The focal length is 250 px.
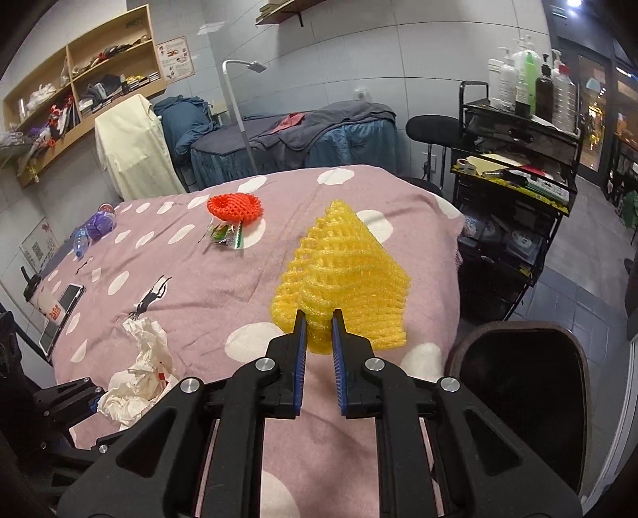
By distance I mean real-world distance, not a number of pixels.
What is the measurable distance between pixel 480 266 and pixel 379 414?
0.756m

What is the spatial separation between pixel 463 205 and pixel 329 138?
0.506m

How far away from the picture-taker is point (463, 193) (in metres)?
0.640

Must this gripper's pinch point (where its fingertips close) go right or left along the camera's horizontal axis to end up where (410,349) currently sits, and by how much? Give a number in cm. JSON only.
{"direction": "right", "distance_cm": 7.1}

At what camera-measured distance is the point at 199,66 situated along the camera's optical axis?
6.275 feet

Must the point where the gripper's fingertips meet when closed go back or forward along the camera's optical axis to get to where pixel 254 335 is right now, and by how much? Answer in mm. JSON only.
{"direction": "forward", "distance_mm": 135}

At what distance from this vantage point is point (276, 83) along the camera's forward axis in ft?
5.162

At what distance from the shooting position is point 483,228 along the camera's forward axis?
1.977 feet

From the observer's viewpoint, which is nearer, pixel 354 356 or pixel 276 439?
pixel 354 356

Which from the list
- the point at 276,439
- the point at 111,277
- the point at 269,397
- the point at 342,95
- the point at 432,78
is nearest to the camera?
the point at 269,397

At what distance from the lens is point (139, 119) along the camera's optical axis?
1.059m

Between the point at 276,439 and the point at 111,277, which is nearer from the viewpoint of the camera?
the point at 276,439

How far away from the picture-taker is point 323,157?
82.8cm

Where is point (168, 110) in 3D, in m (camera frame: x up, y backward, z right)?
(1.469, -1.763, -1.502)

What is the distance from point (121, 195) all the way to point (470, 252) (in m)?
1.778

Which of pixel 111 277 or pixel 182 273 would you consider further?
pixel 111 277

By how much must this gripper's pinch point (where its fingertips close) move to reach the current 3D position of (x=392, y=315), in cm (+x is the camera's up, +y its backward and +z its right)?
(0.2, -1.3, 4.3)

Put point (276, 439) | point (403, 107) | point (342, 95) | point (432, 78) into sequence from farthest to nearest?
point (342, 95) > point (403, 107) > point (432, 78) > point (276, 439)

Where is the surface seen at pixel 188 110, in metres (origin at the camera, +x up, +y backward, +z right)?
(1.486, -1.891, -1.326)

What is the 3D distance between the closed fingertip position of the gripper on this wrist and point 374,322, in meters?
0.029

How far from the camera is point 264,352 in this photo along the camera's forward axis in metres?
0.236

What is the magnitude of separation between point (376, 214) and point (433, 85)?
1003 mm

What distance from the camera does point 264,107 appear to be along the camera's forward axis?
1.886 meters

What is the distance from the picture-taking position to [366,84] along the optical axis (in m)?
1.080

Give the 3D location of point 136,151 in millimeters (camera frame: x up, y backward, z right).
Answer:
(662, -1102, -1138)

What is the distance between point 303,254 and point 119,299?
421 millimetres

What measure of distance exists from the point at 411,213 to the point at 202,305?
11.88 inches
